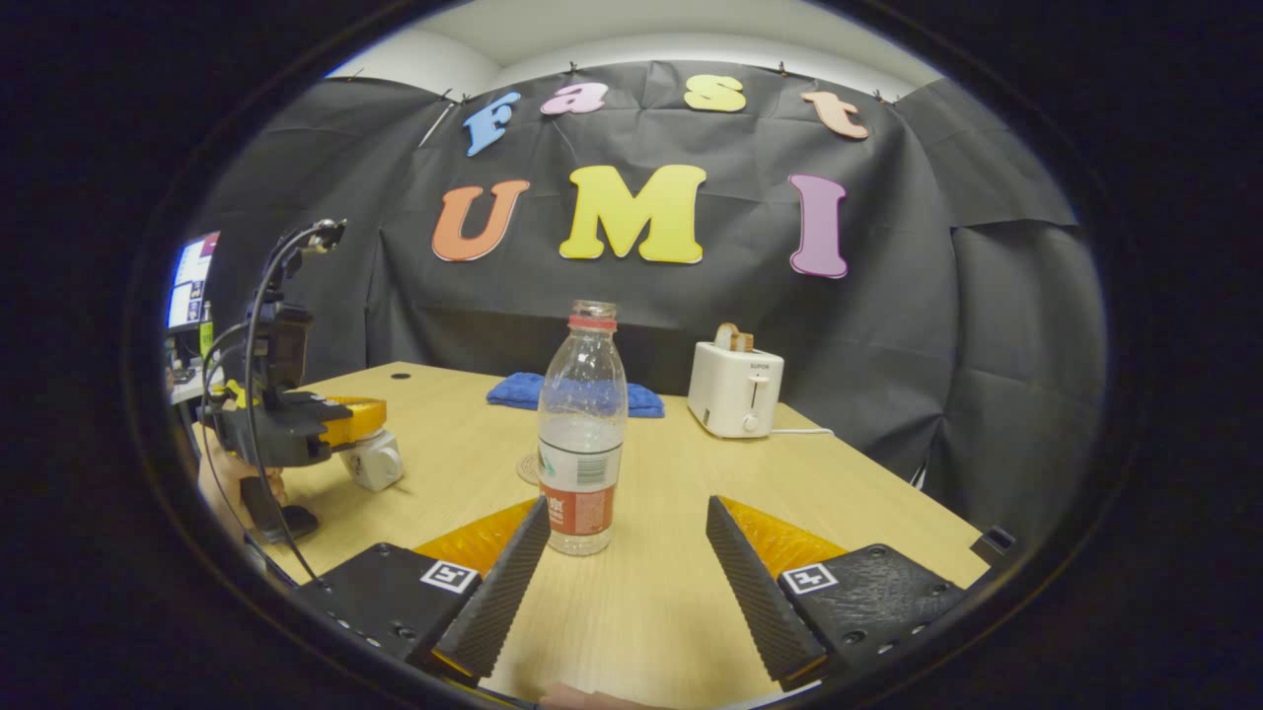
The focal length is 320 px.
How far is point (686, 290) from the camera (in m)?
0.677
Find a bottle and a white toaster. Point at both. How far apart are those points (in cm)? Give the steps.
Bottle: pixel (585, 381), depth ≈ 19.2 cm
White toaster: pixel (734, 383), depth ≈ 48.7 cm
Gap in the image plane ≈ 19.2 cm
Depth gap = 48.7 − 19.2 = 29.5 cm
Total distance = √(gap in the image plane² + depth gap²) = √(19.2² + 29.5²) = 35.2 cm
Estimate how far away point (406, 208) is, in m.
0.787
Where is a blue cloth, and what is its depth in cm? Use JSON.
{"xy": [515, 392], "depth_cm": 58.5}
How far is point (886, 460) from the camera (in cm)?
56.3
